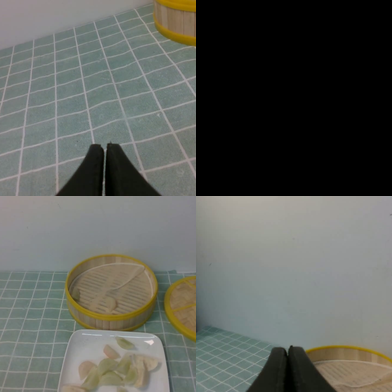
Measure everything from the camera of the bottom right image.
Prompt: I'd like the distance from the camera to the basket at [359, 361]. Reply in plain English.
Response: The depth of the basket at [359, 361] is 683 mm.

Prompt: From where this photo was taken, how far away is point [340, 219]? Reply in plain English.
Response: From the viewpoint of this photo, point [340, 219] is 627 mm away.

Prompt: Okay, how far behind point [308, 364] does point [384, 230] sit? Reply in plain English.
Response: The distance from the camera to point [384, 230] minus the distance to point [308, 364] comes out to 477 mm.

